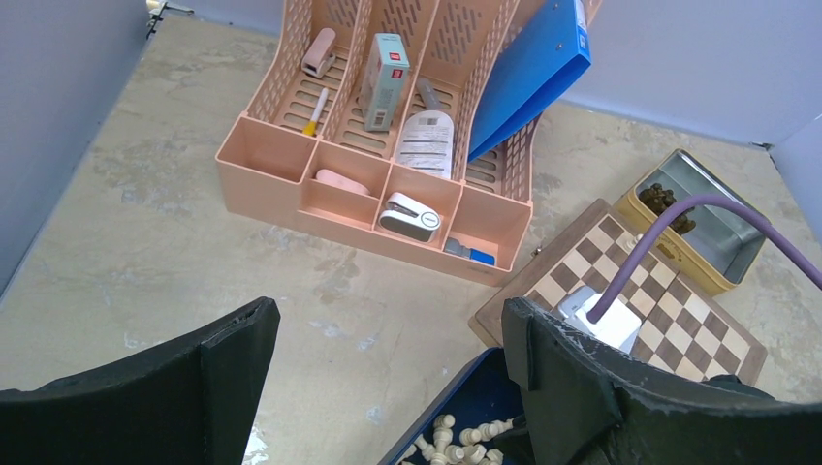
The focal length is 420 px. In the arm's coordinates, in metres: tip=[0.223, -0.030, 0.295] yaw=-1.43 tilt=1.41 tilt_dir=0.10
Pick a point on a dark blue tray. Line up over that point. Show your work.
Dark blue tray: at (481, 397)
Spot straight below the gripper: (329, 426)
Offset right in the image ≈ 0.150 m
Offset up in the image ≈ 0.033 m
Image right, in the arm's axes = (cos(yaw), sin(yaw)) = (cos(-1.43), sin(-1.43)) = (0.140, -0.990)
Image up, in the arm's axes = (-sin(yaw), cos(yaw)) = (0.990, 0.140)
Move = offset right × image right + offset up × image up = 0.150 × (0.140, -0.990) + 0.033 × (0.990, 0.140) = (0.054, -0.144) m
Target = tip + move = (0.223, -0.030) + (0.054, -0.144) = (0.277, -0.174) m
Distance to move = √(0.054² + (-0.144)²) = 0.154 m
Already lined up (within 0.02 m)? 0.154 ≥ 0.02, so no
